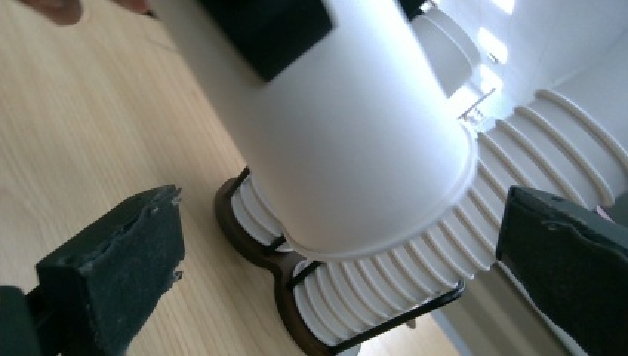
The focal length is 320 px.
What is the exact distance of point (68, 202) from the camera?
202 mm

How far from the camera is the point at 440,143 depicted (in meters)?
0.094

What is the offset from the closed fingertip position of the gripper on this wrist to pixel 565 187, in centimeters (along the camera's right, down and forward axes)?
(14.3, -0.1, 8.0)

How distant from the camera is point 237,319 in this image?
238 mm

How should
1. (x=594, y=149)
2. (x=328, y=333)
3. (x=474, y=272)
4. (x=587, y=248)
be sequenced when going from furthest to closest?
(x=328, y=333) → (x=474, y=272) → (x=594, y=149) → (x=587, y=248)

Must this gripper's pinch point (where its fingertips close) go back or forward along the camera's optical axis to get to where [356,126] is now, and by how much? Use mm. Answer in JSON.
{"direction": "back", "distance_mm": 29}

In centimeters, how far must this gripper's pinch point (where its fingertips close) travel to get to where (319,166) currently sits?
2.7

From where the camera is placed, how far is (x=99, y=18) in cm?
37.7

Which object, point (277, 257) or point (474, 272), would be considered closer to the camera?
point (474, 272)

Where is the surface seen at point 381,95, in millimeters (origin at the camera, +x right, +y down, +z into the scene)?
(18, -21, 83)

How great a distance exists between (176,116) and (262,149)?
306 mm

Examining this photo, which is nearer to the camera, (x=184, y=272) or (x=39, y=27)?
(x=184, y=272)

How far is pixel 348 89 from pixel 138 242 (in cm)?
6.3

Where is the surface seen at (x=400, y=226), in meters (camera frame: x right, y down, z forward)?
(0.025, 0.014, 0.093)

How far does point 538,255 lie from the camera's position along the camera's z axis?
7.2 cm

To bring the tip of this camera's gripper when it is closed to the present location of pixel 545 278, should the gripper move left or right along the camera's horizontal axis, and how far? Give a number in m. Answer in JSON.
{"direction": "right", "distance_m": 0.043}

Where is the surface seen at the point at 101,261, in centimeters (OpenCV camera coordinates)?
(-4.2, 1.7, 6.4)

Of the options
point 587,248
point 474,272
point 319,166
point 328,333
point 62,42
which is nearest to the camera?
point 587,248

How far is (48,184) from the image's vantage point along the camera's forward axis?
200 mm

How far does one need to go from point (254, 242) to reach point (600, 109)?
0.863 feet

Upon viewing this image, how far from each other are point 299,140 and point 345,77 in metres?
0.020

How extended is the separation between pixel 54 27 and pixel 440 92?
0.368m

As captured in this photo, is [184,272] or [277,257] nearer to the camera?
[184,272]

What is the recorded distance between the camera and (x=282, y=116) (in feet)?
0.269

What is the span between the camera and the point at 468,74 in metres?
0.240

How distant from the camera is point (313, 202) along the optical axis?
0.096 meters

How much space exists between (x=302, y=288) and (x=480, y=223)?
15.2 centimetres
